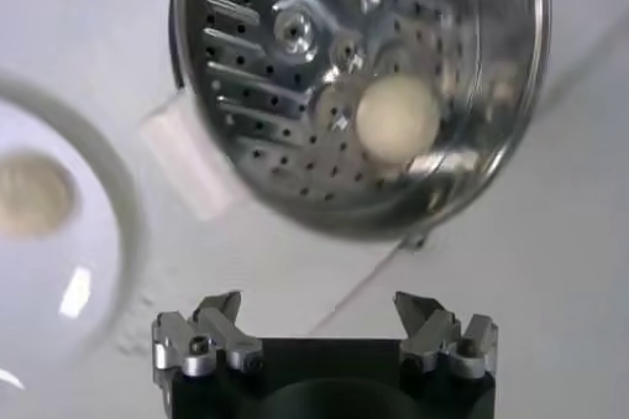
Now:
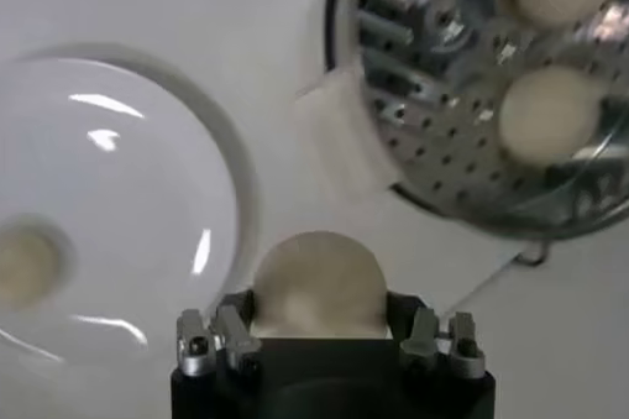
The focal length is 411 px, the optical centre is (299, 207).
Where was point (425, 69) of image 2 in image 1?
[280, 81]
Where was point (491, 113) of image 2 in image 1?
[347, 119]
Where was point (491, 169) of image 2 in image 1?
[354, 171]
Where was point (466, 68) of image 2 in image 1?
[320, 78]
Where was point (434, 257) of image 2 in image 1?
[328, 250]
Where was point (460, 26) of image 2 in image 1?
[310, 38]
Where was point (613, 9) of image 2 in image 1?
[447, 18]
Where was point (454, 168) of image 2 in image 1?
[319, 173]
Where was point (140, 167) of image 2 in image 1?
[5, 193]
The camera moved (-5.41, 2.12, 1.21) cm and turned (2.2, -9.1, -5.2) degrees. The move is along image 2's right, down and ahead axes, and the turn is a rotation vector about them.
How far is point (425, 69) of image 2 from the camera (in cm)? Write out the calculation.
In image 1: (280, 81)
Lens distortion: small
Without the rotation = (280, 81) rotated by (-2.2, 9.1, 5.2) degrees = (356, 99)
Parallax in x = 356 - 425 = -69 px
Pixels from centre = 356 - 299 = 57 px
Depth = (focal length * move right - pixels from centre * move ahead) / parallax = (411 * (-5.41) - 57 * 1.21) / (-69) = (-2223.51 - 68.97) / (-69) = -2292.48 / (-69) = 33.2 cm
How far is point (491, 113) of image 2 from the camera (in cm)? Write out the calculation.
In image 1: (347, 119)
Lens distortion: small
Without the rotation = (347, 119) rotated by (-2.2, 9.1, 5.2) degrees = (422, 141)
Parallax in x = 422 - 491 = -69 px
Pixels from centre = 422 - 299 = 123 px
Depth = (focal length * move right - pixels from centre * move ahead) / parallax = (411 * (-5.41) - 123 * 1.21) / (-69) = (-2223.51 - 148.83) / (-69) = -2372.34 / (-69) = 34.4 cm
